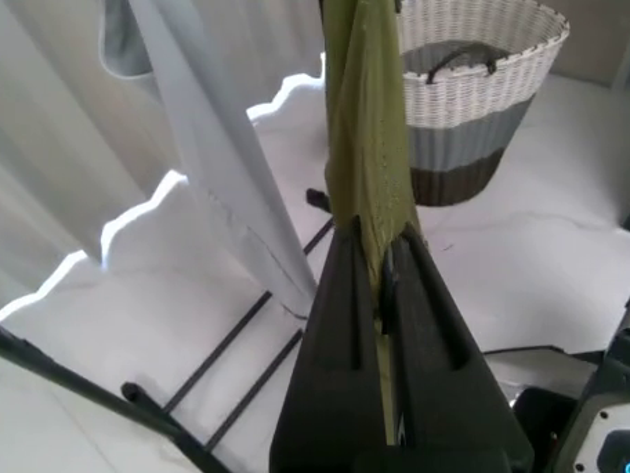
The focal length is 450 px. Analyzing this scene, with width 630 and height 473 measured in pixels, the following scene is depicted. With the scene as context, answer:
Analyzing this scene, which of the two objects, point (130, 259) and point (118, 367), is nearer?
point (118, 367)

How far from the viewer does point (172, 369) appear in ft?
3.743

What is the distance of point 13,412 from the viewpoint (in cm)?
115.1

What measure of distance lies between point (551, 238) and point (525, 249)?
0.080 metres

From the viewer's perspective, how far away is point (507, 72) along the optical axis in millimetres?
944

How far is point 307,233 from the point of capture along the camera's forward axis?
131.1 cm

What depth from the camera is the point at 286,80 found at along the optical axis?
175.7 centimetres

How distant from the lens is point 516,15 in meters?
1.076

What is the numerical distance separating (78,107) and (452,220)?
106.1cm

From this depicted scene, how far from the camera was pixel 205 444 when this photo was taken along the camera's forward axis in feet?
3.336

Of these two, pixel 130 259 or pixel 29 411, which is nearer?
pixel 29 411

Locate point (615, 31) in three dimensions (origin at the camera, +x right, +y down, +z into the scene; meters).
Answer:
(0.948, -0.647, 1.371)

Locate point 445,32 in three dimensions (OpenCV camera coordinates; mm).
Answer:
(351, -544, 1189)

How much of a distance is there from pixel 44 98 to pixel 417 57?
38.24 inches

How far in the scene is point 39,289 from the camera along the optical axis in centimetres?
135.5

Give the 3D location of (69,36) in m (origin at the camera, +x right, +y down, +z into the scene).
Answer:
(-0.597, -0.488, 1.121)

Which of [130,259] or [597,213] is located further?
[130,259]

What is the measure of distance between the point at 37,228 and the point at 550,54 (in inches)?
54.32

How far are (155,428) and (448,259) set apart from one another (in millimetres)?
800

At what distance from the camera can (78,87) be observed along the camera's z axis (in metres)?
1.194

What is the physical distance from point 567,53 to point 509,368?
1.252 metres
